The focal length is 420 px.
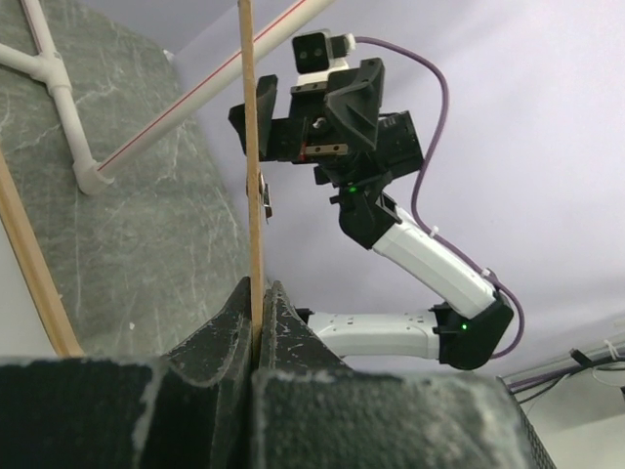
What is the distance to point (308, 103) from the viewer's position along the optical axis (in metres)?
0.470

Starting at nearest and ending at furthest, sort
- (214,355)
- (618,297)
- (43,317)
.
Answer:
(214,355) → (43,317) → (618,297)

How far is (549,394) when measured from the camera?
85.6 centimetres

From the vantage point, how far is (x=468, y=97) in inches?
33.33

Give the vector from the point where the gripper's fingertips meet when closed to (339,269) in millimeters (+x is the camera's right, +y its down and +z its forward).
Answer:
(75, 59, 801)

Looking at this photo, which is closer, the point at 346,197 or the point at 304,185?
the point at 346,197

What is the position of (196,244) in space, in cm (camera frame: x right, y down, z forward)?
(-21.7, 1.9, 77.5)

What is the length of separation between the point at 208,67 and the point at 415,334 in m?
0.812

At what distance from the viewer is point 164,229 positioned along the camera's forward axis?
2.327ft

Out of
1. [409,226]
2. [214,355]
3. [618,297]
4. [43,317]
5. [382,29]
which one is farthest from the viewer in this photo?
[382,29]

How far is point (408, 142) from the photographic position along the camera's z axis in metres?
0.492

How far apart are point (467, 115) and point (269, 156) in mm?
554

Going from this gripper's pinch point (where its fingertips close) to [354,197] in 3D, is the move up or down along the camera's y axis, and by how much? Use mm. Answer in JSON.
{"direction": "up", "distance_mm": 64}

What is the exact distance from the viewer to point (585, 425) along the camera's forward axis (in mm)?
838

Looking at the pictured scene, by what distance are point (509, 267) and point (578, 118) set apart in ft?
0.967

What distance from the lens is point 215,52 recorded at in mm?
1032

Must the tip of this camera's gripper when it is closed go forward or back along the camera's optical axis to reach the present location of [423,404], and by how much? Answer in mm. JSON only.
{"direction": "back", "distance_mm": 116}

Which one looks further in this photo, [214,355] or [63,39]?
[63,39]

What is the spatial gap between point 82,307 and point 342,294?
22.51 inches

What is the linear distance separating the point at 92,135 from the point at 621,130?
2.972 feet

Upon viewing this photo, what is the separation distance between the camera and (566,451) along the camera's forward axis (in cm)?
85.0

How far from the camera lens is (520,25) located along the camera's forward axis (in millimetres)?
814

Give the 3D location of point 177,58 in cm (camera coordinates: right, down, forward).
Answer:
(-35.1, -45.6, 106.7)

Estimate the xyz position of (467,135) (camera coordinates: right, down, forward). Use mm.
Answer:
(303, -195, 851)

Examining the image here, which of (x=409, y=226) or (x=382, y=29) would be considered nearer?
(x=409, y=226)

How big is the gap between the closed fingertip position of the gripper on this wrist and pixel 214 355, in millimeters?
69

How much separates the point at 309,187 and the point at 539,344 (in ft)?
1.836
